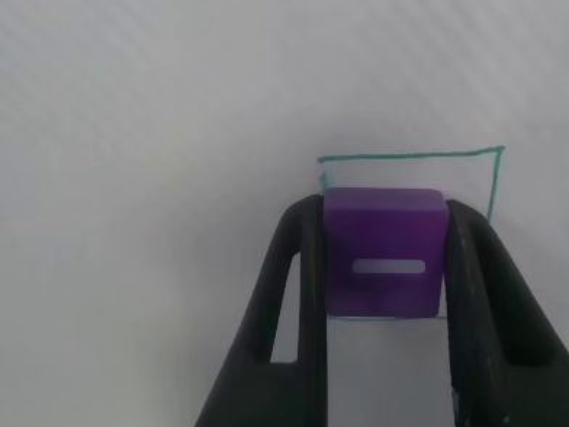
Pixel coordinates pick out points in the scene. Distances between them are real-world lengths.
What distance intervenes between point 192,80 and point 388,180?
5.4cm

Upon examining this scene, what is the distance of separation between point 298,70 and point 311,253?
4.5 cm

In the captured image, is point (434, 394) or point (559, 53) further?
point (434, 394)

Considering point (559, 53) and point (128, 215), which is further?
point (128, 215)

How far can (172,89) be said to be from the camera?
121 mm

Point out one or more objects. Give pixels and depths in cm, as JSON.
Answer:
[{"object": "green drawn square", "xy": [417, 156], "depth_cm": 11.8}]

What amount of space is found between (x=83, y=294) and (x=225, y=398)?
8.7cm

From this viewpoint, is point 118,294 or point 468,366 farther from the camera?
point 118,294

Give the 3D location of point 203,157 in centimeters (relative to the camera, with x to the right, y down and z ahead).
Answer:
(-2.0, -1.4, 12.6)

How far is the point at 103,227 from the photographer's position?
0.453 feet

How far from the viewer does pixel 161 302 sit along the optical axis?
0.475 feet

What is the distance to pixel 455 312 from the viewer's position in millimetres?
99

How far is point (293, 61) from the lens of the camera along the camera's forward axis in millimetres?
114

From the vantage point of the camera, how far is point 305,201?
120mm

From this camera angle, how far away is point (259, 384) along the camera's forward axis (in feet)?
0.256

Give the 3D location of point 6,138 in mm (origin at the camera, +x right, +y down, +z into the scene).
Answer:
(-71, -19, 132)

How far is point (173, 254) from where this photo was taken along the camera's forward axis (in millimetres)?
138

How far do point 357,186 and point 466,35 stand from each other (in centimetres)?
4.4
